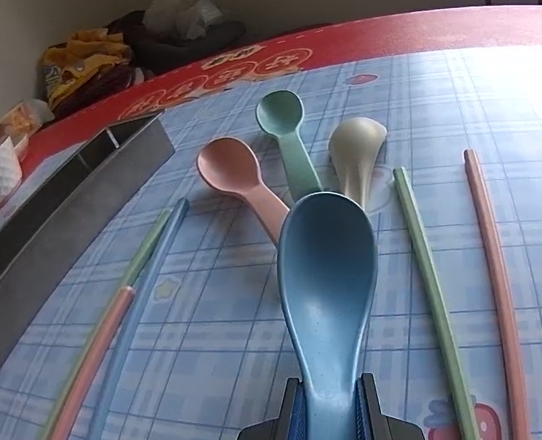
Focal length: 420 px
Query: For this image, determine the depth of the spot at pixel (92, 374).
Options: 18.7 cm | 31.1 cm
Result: 18.7 cm
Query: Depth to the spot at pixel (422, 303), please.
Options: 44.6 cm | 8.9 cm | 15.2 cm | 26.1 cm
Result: 15.2 cm
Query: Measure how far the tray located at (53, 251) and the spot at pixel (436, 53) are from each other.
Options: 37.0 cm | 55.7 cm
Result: 37.0 cm
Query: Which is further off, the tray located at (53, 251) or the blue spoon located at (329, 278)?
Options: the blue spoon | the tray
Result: the tray
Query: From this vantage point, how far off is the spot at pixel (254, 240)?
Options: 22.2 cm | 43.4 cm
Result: 22.2 cm
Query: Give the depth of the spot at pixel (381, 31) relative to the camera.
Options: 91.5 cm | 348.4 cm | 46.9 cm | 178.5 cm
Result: 46.9 cm
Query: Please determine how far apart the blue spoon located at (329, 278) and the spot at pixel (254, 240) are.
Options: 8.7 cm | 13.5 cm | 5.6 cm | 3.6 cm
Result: 8.7 cm
